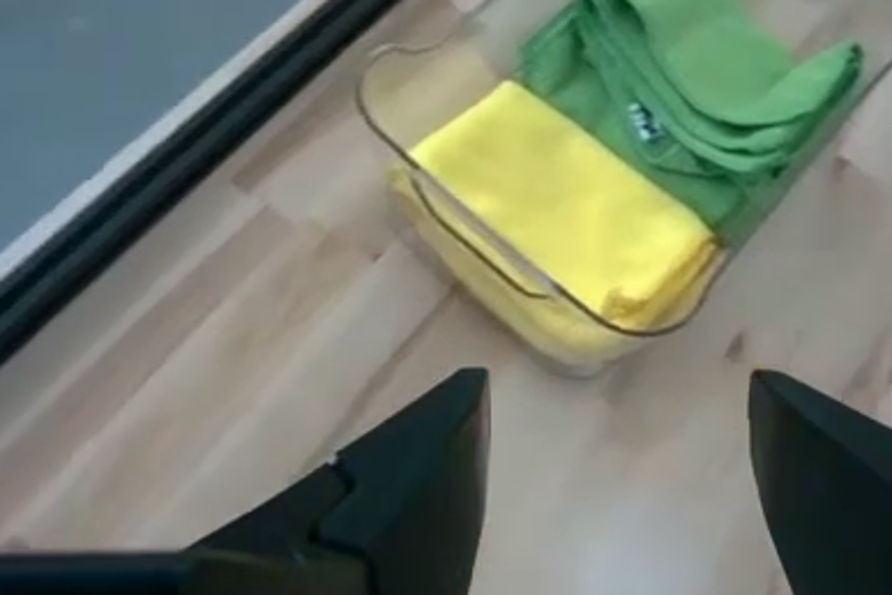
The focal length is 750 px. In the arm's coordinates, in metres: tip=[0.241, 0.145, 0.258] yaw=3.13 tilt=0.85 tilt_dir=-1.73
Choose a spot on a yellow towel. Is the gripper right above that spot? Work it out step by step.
Yellow towel: at (558, 194)
Going straight down, the gripper lands at: (482, 580)
Error right in the picture ≈ 0.026 m
Error up in the picture ≈ 0.176 m
Picture right, in the arm's axes = (cos(yaw), sin(yaw)) = (cos(3.13), sin(3.13)) = (-1.000, 0.012)
Picture up, in the arm's axes = (-sin(yaw), cos(yaw)) = (-0.012, -1.000)
Move = error right × picture right + error up × picture up = 0.026 × (-1.000, 0.012) + 0.176 × (-0.012, -1.000) = (-0.028, -0.176) m
Goal = tip + move = (0.241, 0.145) + (-0.028, -0.176) = (0.213, -0.031) m
Distance to move = √((-0.028)² + (-0.176)²) = 0.178 m
Lined up (within 0.02 m)? 0.178 ≥ 0.02, so no
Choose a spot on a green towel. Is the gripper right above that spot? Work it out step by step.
Green towel: at (697, 68)
Going straight down, the gripper lands at: (482, 580)
Error right in the picture ≈ 0.098 m
Error up in the picture ≈ 0.251 m
Picture right, in the arm's axes = (cos(yaw), sin(yaw)) = (cos(3.13), sin(3.13)) = (-1.000, 0.012)
Picture up, in the arm's axes = (-sin(yaw), cos(yaw)) = (-0.012, -1.000)
Move = error right × picture right + error up × picture up = 0.098 × (-1.000, 0.012) + 0.251 × (-0.012, -1.000) = (-0.101, -0.250) m
Goal = tip + move = (0.241, 0.145) + (-0.101, -0.250) = (0.140, -0.105) m
Distance to move = √((-0.101)² + (-0.250)²) = 0.270 m
Lined up (within 0.02 m)? 0.270 ≥ 0.02, so no
